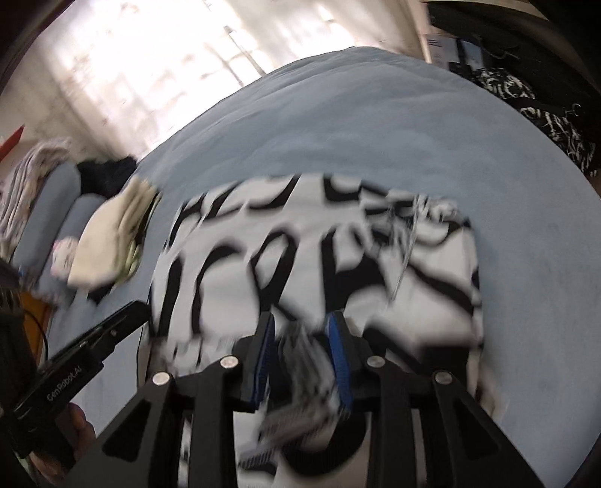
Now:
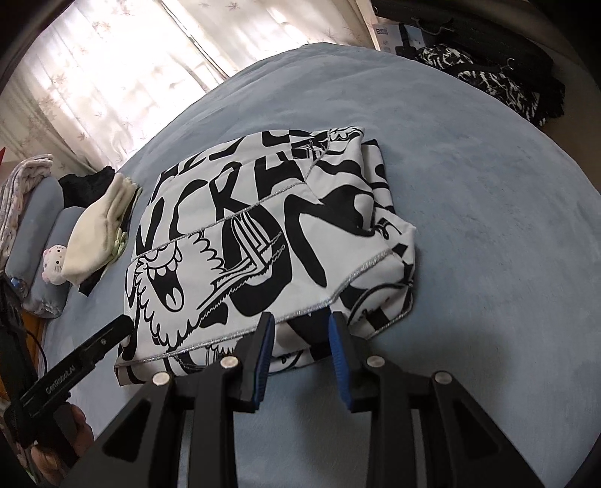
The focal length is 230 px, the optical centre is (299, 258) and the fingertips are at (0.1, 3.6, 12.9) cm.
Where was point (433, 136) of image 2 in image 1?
[530, 223]
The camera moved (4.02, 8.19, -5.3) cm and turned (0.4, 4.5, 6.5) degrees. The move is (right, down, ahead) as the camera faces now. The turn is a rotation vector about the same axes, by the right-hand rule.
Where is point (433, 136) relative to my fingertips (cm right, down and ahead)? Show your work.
In image 1: (530, 223)
Lens distortion: too large to triangulate
Depth by eye ≈ 17.9 cm
Right of the camera ≈ 13.6 cm
Down from the camera ≈ -12.3 cm
Offset = (right, down, depth) − fingertips = (13.6, -12.3, 17.9) − (0.1, 3.6, 12.9) = (13.5, -15.9, 5.0) cm
Between the fingers? no
